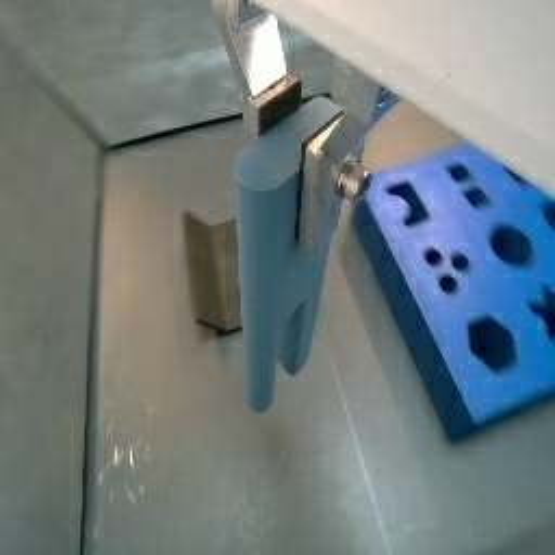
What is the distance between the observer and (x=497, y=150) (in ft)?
0.208

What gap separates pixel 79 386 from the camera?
0.337 meters

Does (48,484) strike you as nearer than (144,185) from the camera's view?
Yes

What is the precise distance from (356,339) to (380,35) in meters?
0.313

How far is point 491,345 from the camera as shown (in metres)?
0.324

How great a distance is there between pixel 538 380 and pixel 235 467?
26.8 cm

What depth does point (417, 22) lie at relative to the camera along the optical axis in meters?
0.065

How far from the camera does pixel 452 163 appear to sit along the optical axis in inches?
15.95

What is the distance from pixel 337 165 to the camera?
11.2 centimetres

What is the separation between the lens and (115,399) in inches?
13.59

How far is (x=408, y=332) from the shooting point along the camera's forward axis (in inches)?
13.71

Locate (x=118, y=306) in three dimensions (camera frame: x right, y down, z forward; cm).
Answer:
(-17.9, 2.4, 39.6)

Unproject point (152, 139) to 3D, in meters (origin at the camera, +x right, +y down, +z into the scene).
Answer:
(-0.187, -0.166, 0.534)

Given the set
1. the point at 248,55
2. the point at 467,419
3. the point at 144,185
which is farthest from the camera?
the point at 144,185

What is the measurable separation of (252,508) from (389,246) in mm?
233

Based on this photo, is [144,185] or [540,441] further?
[144,185]

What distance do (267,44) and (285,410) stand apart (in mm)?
267

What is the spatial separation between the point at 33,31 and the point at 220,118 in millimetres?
282

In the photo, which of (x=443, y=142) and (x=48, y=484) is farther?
(x=443, y=142)

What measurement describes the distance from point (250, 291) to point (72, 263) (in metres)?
0.335

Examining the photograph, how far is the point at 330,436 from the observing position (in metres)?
0.320

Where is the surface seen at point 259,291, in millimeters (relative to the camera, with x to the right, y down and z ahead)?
(-5, 4, 149)

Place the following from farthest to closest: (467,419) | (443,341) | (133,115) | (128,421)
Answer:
1. (133,115)
2. (128,421)
3. (443,341)
4. (467,419)
